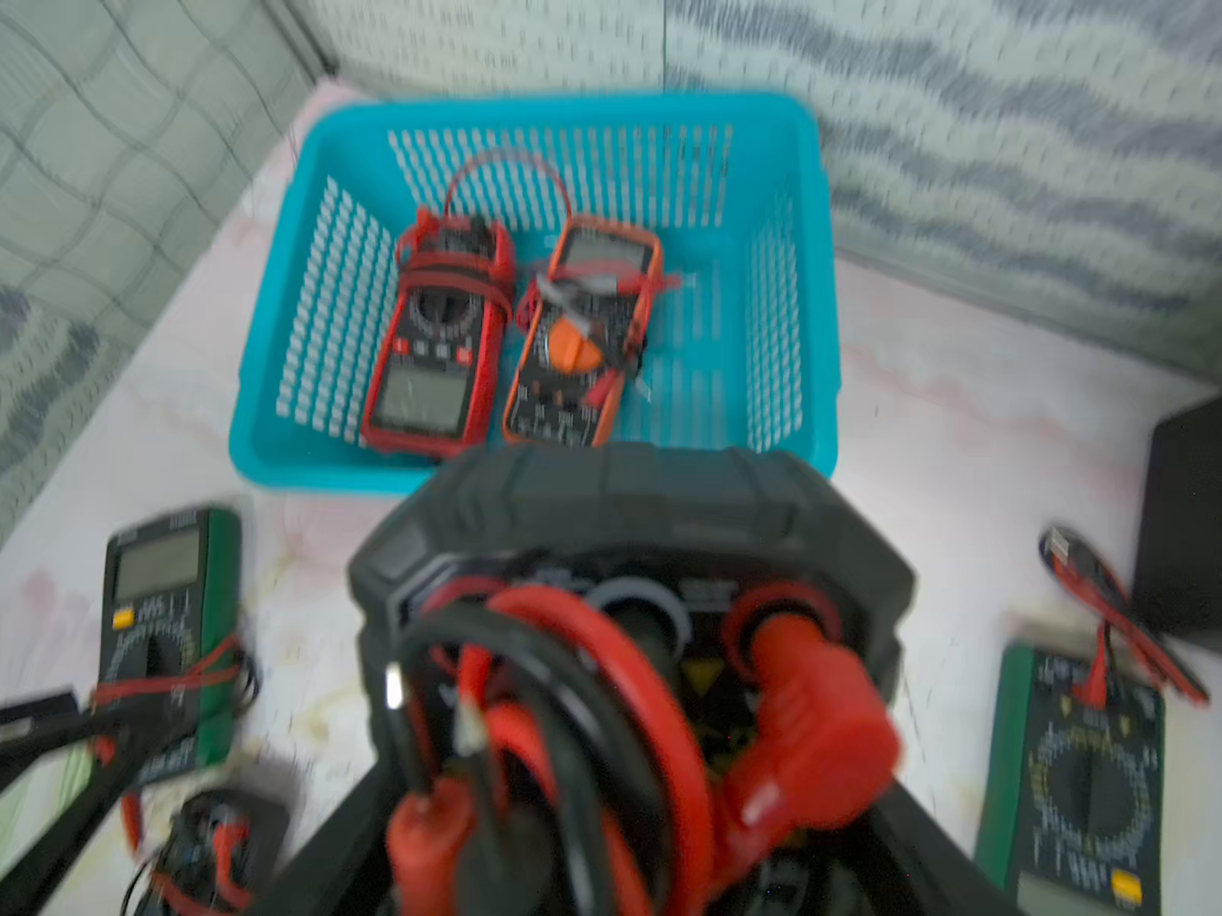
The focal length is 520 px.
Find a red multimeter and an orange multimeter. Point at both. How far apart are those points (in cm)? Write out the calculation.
Red multimeter: at (432, 390), depth ≈ 35.8 cm
Orange multimeter: at (585, 308), depth ≈ 36.4 cm
Gap in the image plane ≈ 12.0 cm
Depth gap = 36.4 − 35.8 = 0.6 cm
Straight-line distance = √(gap in the image plane² + depth gap²) = √(12.0² + 0.6²) = 12.0 cm
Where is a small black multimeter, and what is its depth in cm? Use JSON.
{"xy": [171, 572], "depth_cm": 36.5}
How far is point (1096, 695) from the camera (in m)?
0.294
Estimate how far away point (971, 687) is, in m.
0.333
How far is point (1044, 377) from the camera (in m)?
0.382
